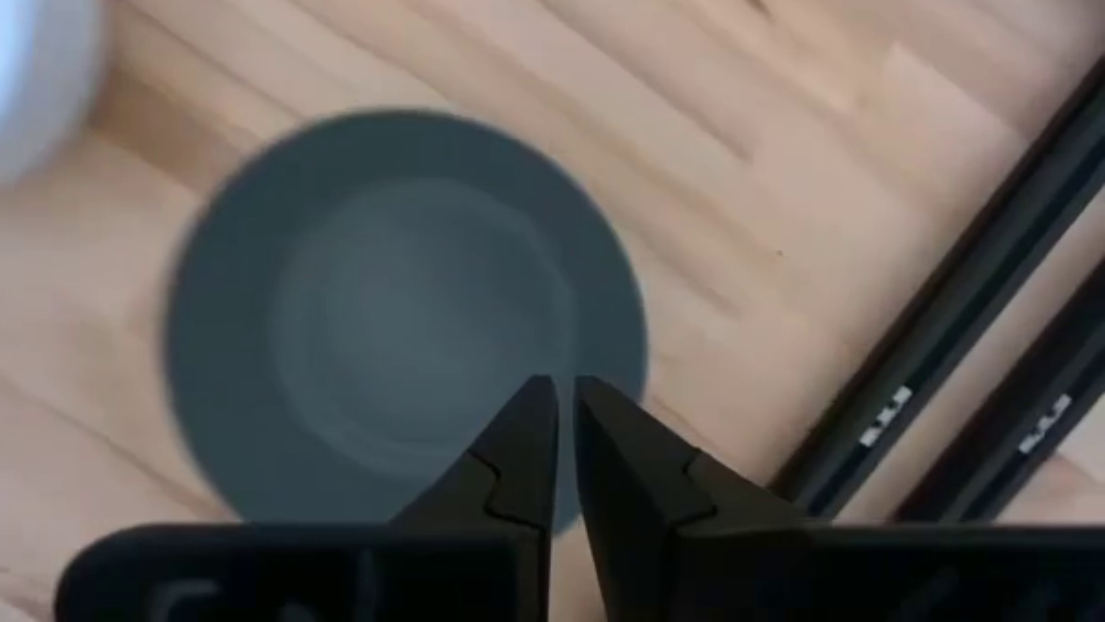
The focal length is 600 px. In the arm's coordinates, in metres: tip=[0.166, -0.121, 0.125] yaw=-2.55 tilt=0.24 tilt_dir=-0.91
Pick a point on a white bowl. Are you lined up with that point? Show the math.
White bowl: pixel (17, 10)
Spot straight below the gripper: (547, 301)
Offset right in the picture ≈ -0.172 m
Offset up in the picture ≈ 0.100 m
Picture right, in the arm's axes = (cos(yaw), sin(yaw)) = (cos(-2.55), sin(-2.55)) = (-0.830, -0.558)
Picture up, in the arm's axes = (-sin(yaw), cos(yaw)) = (0.558, -0.830)
Move = offset right × picture right + offset up × picture up = -0.172 × (-0.830, -0.558) + 0.100 × (0.558, -0.830) = (0.199, 0.013) m
New position = tip + move = (0.166, -0.121) + (0.199, 0.013) = (0.365, -0.108) m
Length of the move = √(0.199² + 0.013²) = 0.199 m
Lined up (within 0.02 m)? 0.199 ≥ 0.02, so no
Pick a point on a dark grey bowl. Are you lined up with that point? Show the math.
Dark grey bowl: pixel (407, 275)
Spot straight below the gripper: (547, 301)
Offset right in the picture ≈ -0.058 m
Offset up in the picture ≈ 0.010 m
Picture right, in the arm's axes = (cos(yaw), sin(yaw)) = (cos(-2.55), sin(-2.55)) = (-0.830, -0.558)
Picture up, in the arm's axes = (-sin(yaw), cos(yaw)) = (0.558, -0.830)
Move = offset right × picture right + offset up × picture up = -0.058 × (-0.830, -0.558) + 0.010 × (0.558, -0.830) = (0.054, 0.024) m
New position = tip + move = (0.166, -0.121) + (0.054, 0.024) = (0.220, -0.097) m
Length of the move = √(0.054² + 0.024²) = 0.059 m
Lined up (within 0.02 m)? 0.059 ≥ 0.02, so no
